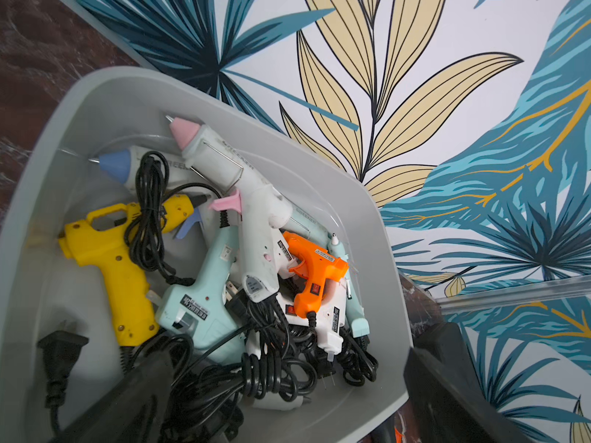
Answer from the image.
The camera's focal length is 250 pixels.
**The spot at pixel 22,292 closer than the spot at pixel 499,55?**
Yep

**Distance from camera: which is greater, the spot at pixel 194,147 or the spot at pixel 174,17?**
The farther one is the spot at pixel 174,17.

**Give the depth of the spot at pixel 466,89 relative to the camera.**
About 0.342 m.

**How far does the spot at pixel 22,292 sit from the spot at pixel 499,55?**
approx 0.501 m

